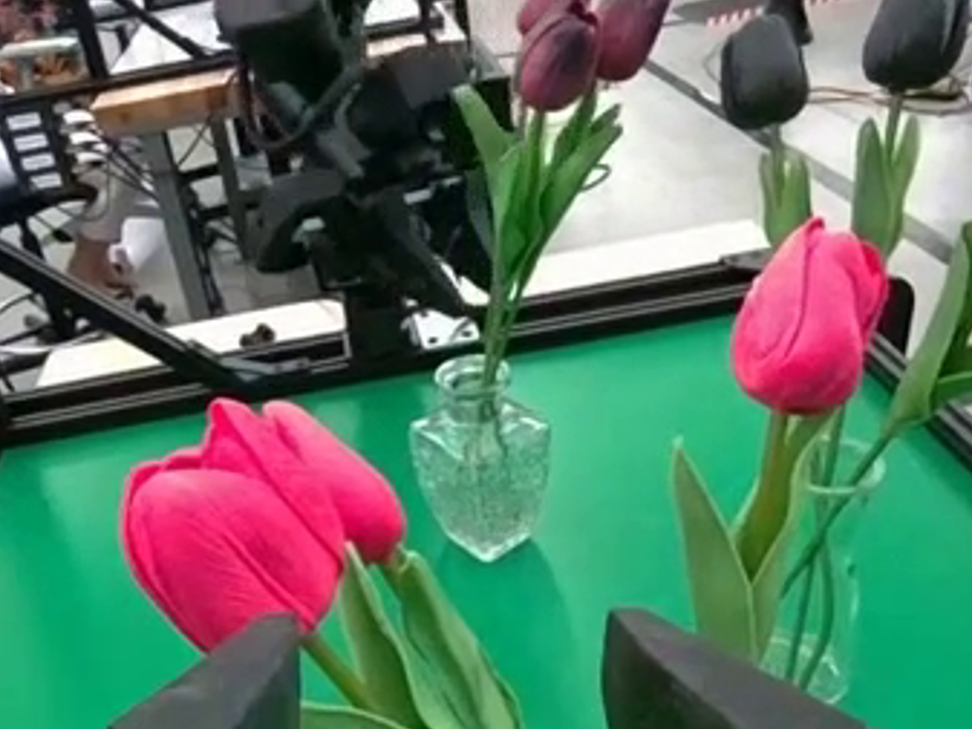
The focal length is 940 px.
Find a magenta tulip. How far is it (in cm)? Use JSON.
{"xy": [811, 306], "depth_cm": 22.2}
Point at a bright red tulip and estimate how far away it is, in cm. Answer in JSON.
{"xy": [364, 497], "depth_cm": 21.9}
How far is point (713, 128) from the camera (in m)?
3.420
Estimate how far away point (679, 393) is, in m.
0.729
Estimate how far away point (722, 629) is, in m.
0.258
